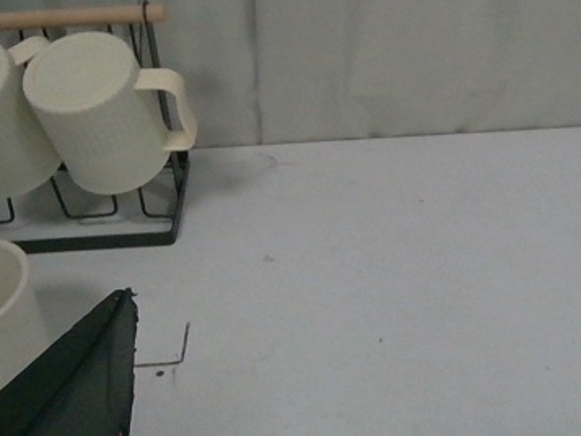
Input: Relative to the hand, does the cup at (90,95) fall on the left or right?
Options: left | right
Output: left
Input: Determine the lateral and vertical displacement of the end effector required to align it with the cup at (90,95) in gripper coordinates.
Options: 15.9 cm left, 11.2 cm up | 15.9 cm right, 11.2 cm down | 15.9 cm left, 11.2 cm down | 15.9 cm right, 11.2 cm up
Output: 15.9 cm left, 11.2 cm down
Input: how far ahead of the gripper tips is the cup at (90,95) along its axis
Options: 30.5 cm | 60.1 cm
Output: 30.5 cm
